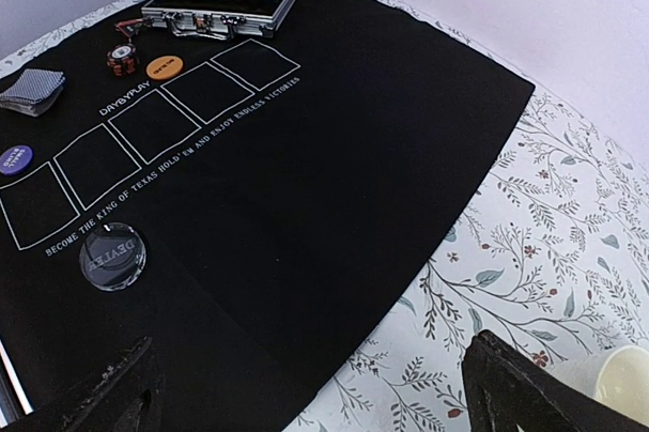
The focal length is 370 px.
[INFO] planar TCP move to the orange disc at column 165, row 67: 7.2 inches left, 1.1 inches up.
[INFO] range to the purple SMALL BLIND disc at column 18, row 156 from gripper tips: 16.0 inches.
[INFO] tool tip to the orange disc at column 165, row 67 along axis: 15.1 inches.
